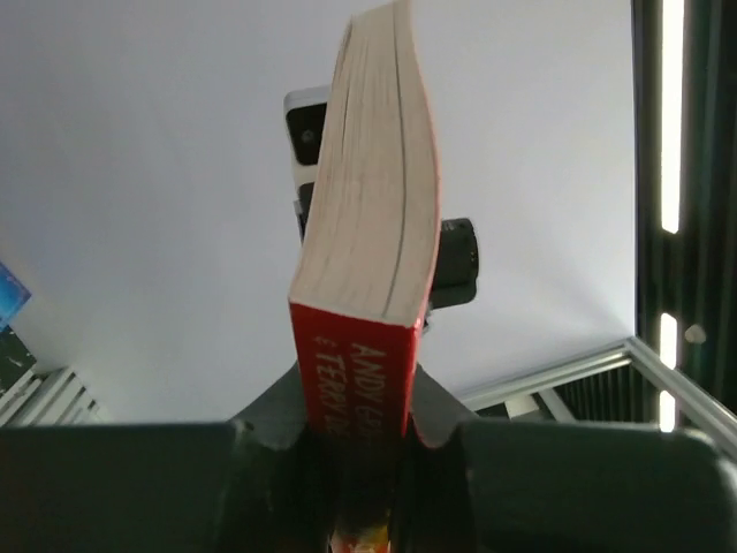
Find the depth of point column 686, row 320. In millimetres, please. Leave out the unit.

2294

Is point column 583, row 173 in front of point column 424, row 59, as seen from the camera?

Nope.

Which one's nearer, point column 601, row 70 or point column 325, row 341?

point column 325, row 341

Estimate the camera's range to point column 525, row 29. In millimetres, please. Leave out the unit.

570

